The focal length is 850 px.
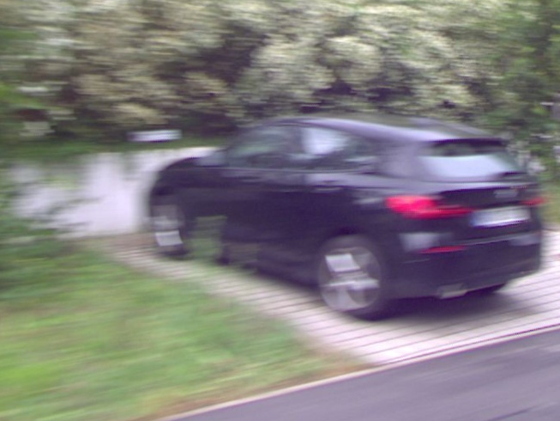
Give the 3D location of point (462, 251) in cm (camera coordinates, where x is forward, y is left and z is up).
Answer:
(597, -130, -27)

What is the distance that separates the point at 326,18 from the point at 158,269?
5005mm

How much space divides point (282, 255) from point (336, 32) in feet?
16.7

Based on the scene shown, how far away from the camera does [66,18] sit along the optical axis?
29.2 ft

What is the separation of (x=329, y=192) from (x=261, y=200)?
2.62ft

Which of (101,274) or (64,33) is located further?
(64,33)

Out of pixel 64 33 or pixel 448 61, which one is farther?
pixel 448 61

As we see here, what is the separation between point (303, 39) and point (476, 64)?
121 inches

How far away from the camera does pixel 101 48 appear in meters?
9.29

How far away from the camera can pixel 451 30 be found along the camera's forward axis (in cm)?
1326

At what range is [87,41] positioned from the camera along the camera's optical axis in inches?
358

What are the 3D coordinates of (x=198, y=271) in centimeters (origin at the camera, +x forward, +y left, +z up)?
(760, 70, -51)

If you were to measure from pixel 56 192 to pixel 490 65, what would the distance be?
648 cm

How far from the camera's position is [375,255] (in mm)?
6149

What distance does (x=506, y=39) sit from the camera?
1215cm

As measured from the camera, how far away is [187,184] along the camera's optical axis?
8011 millimetres

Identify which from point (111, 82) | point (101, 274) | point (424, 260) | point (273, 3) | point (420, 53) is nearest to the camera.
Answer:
point (424, 260)

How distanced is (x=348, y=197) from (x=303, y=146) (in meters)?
0.86

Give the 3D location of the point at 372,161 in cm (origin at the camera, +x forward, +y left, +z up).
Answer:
(629, -69, 36)

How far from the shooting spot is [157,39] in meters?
9.67

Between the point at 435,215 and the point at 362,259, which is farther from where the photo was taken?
the point at 362,259

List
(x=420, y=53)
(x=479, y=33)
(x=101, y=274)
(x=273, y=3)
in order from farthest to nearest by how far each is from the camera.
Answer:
1. (x=479, y=33)
2. (x=420, y=53)
3. (x=273, y=3)
4. (x=101, y=274)

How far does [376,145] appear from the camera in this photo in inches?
248
